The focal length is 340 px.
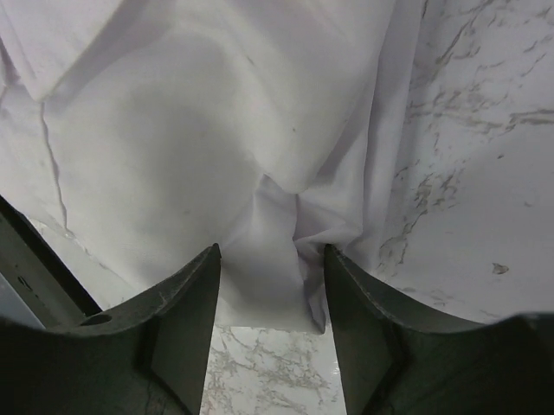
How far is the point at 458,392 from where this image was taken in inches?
1.82

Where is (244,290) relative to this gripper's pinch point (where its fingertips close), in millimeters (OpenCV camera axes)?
(-13, 19, 13)

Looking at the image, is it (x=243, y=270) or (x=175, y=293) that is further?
(x=243, y=270)

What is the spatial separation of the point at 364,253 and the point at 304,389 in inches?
4.72

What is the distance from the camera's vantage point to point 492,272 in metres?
0.131

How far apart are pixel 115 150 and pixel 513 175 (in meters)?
0.189

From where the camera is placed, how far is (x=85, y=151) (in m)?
0.203

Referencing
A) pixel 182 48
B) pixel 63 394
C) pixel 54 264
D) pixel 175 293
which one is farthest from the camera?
pixel 54 264

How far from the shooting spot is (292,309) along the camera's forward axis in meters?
0.155

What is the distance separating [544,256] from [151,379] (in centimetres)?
13.3

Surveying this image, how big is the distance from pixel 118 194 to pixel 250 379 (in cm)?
15.9

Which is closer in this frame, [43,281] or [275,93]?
[275,93]

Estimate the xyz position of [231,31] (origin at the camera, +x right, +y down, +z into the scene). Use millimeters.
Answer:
(-17, -68, 128)

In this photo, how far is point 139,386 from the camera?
0.207ft

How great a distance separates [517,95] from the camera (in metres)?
0.106

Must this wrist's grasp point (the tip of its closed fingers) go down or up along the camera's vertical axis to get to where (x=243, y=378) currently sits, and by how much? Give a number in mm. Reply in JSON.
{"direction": "down", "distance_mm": 105}

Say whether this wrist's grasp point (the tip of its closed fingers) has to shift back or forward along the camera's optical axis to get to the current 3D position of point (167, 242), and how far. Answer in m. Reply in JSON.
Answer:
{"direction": "forward", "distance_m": 0.043}

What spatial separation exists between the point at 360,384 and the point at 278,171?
8.3 cm

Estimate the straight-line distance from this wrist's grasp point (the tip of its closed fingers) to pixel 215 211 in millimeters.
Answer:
42

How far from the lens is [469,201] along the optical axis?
0.125m

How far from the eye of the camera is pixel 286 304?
6.10 inches

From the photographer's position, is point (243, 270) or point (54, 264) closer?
point (243, 270)

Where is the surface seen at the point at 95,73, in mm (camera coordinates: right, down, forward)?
(-95, -71, 177)

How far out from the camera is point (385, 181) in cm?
13.2

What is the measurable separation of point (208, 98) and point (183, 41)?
0.083 ft

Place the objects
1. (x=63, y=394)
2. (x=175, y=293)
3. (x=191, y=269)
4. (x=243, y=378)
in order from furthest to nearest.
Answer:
1. (x=243, y=378)
2. (x=191, y=269)
3. (x=175, y=293)
4. (x=63, y=394)

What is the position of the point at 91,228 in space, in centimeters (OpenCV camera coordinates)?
(-12.0, 1.3, 22.0)
